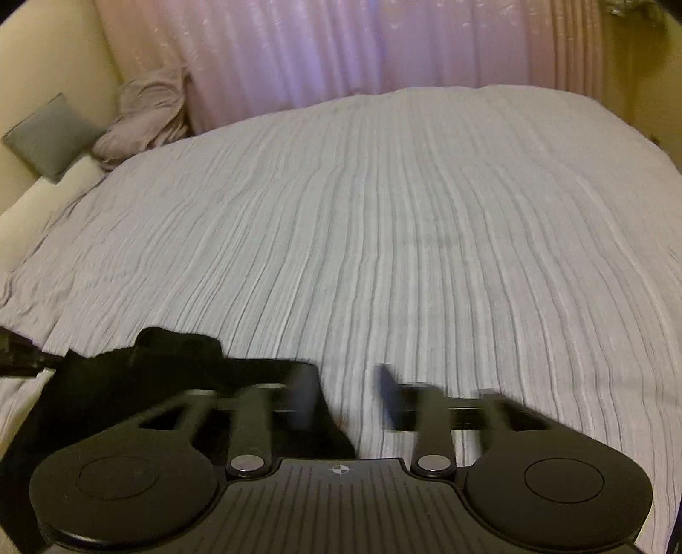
**Question:** For the log: distance between the grey striped bedspread at (405,222) and the surface at (130,223)?
**Answer:** Roughly 60.2cm.

**Question:** For the log: distance between the pink curtain at (341,47) and the surface at (570,475)?
**Answer:** Roughly 153.8cm.

**Question:** For the log: distance between the surface at (302,28) and the surface at (573,246)?
**Answer:** Roughly 140.8cm.

